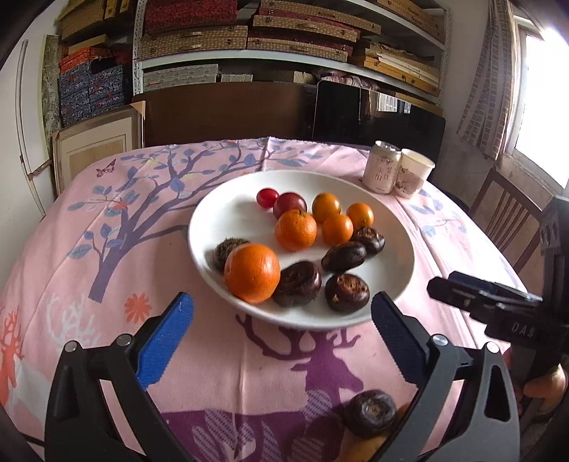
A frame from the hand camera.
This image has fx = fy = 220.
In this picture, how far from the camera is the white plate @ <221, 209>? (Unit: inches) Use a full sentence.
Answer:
From the lens, the white plate @ <221, 209> is about 10 inches away.
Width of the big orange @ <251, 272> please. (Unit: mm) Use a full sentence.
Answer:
The big orange @ <251, 272> has a width of 42 millimeters.
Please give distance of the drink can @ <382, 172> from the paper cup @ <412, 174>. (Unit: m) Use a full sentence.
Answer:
The real-world distance between the drink can @ <382, 172> and the paper cup @ <412, 174> is approximately 0.06 meters.
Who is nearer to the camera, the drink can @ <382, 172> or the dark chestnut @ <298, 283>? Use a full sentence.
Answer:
When the drink can @ <382, 172> and the dark chestnut @ <298, 283> are compared by distance to the camera, the closer is the dark chestnut.
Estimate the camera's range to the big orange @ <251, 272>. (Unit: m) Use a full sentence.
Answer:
From the viewpoint of this photo, the big orange @ <251, 272> is 0.15 meters away.
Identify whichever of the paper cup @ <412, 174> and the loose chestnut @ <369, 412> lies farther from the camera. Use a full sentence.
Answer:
Given the paper cup @ <412, 174> and the loose chestnut @ <369, 412>, the farther one from the lens is the paper cup.
